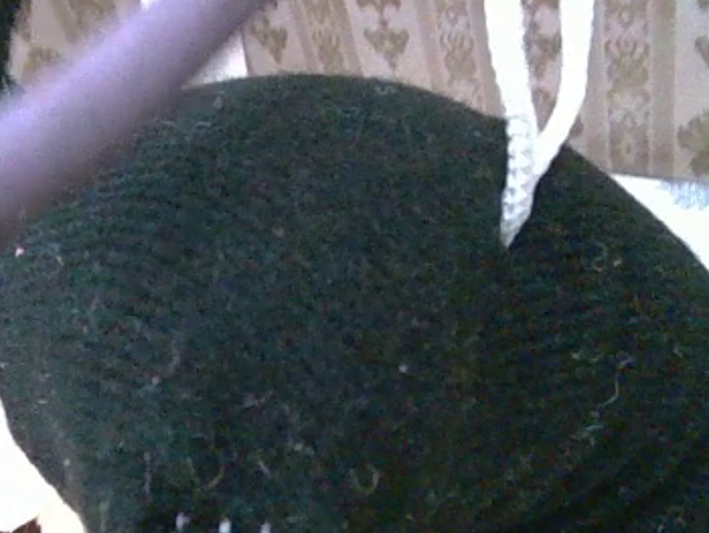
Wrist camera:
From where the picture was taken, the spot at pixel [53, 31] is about 70.9 cm away.
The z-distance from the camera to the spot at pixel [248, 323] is 6.6 cm.
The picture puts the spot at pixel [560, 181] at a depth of 9.1 cm.
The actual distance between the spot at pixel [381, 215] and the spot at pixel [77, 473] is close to 3.6 cm.
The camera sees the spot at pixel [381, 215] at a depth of 7.6 cm.
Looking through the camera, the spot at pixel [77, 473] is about 6.3 cm away.
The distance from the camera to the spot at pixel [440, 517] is 6.9 cm.
